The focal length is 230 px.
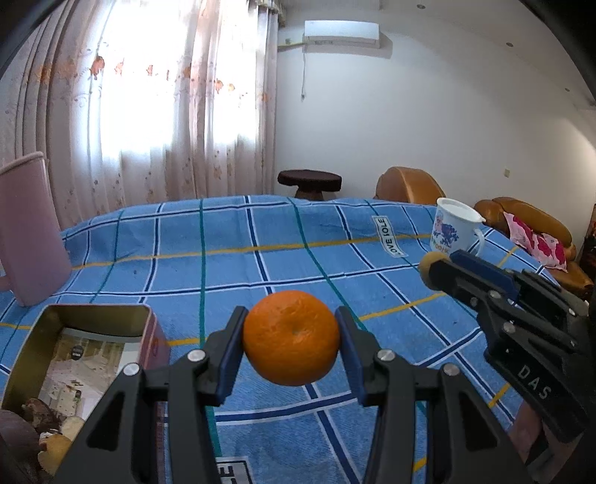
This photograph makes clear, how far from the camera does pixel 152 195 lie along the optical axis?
1.04m

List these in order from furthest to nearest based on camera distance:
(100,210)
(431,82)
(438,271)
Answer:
(431,82) > (100,210) > (438,271)

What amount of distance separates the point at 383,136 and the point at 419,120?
0.48 meters

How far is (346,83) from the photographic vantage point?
6.139ft

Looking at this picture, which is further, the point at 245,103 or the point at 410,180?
the point at 245,103

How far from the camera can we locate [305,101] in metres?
2.08

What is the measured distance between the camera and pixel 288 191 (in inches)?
95.94

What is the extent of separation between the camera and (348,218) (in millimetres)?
381

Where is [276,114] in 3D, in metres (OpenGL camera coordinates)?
(-0.166, 1.524, -2.146)

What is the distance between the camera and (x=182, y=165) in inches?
45.86

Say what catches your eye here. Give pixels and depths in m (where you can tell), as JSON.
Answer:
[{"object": "tablecloth", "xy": [298, 242], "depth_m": 0.356}, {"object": "orange", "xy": [291, 337], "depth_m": 0.089}, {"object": "blue checked cloth", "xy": [261, 268], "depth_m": 0.302}, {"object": "open tin", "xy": [80, 357]}]

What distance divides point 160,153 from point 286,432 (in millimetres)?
1335

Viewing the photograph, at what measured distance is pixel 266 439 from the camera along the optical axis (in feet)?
0.38

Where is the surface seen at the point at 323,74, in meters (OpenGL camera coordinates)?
(0.348, 1.953, -1.879)

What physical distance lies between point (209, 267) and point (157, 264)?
0.08 meters

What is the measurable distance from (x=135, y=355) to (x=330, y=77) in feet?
8.85

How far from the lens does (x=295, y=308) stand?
0.10 meters

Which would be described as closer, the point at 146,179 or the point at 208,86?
the point at 146,179
